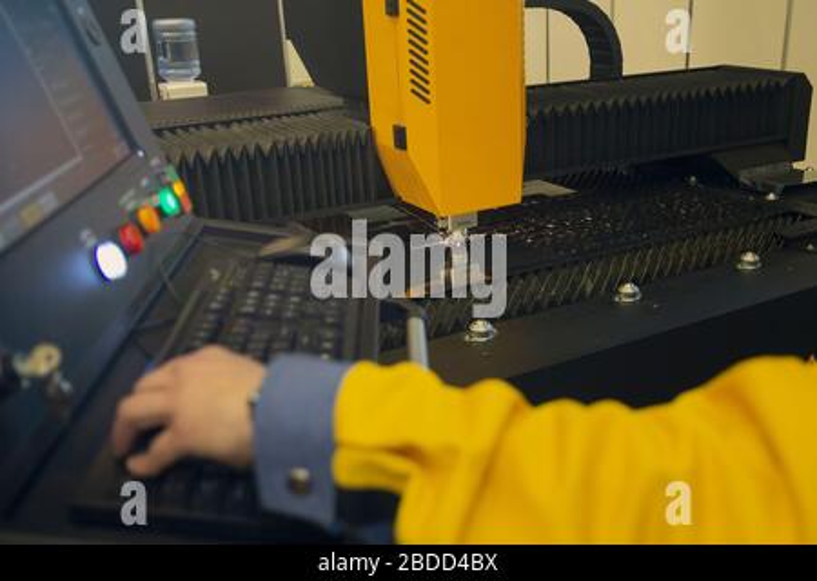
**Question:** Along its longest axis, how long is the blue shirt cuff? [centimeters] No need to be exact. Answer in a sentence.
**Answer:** I make the blue shirt cuff about 12cm.

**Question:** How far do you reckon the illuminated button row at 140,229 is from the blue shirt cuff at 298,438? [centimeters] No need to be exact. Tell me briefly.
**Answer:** Roughly 38cm.

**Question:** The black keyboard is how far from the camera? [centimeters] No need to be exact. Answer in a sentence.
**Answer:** It's roughly 114cm from the lens.

